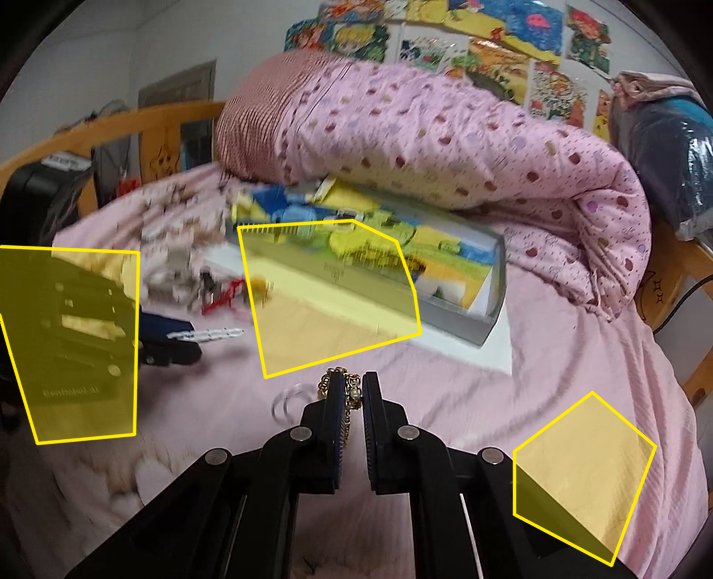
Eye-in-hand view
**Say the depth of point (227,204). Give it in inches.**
18.1

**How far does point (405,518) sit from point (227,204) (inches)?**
21.2

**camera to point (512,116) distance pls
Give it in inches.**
11.7

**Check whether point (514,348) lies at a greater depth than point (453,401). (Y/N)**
Y.

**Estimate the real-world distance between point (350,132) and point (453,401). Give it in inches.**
15.9

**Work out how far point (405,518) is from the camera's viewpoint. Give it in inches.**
4.9

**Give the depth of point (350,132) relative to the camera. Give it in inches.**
14.7

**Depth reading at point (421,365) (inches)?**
8.7

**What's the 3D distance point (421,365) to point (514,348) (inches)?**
4.3

